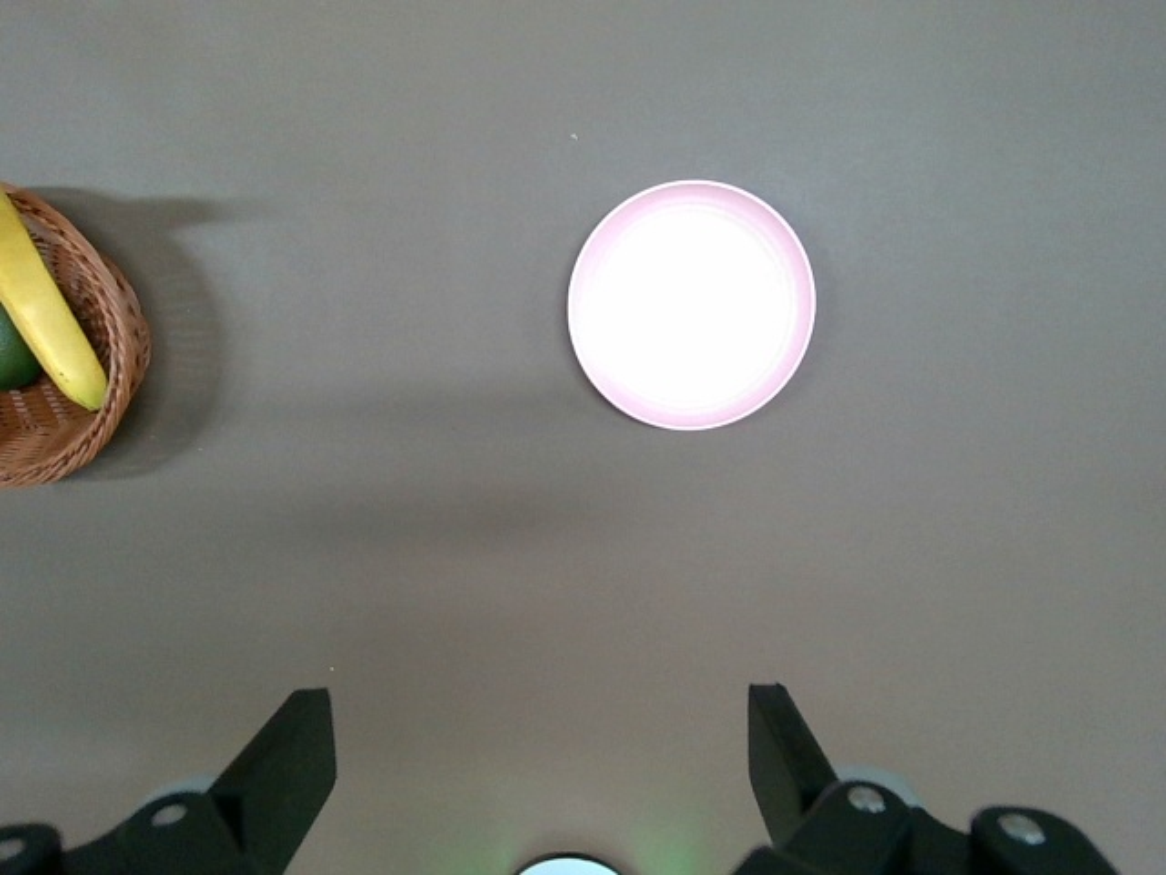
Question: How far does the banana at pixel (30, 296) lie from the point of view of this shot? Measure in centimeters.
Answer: The depth is 53.6 centimeters.

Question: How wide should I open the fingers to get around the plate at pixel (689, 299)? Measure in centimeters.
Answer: Looks like 19.6 centimeters.

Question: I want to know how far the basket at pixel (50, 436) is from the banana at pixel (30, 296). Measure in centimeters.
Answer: They're about 13.5 centimeters apart.

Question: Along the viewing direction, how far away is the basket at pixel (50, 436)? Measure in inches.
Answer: Somewhere near 23.9 inches.

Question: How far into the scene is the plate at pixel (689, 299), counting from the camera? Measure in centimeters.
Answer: 57.4 centimeters from the camera.

